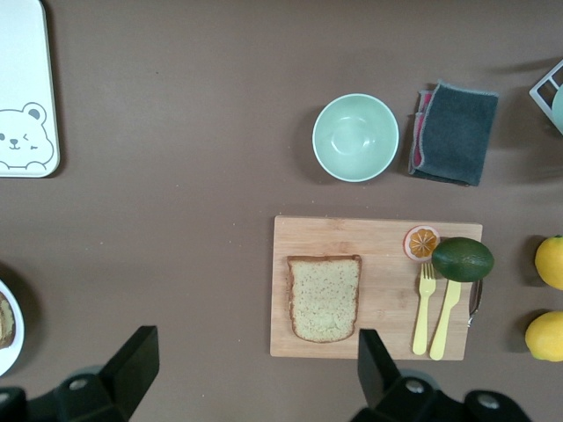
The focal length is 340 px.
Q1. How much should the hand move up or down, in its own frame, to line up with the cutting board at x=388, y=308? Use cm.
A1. 14.2 cm down

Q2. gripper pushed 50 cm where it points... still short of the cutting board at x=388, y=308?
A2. No

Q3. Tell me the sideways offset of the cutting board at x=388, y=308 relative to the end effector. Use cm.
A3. 18.6 cm right

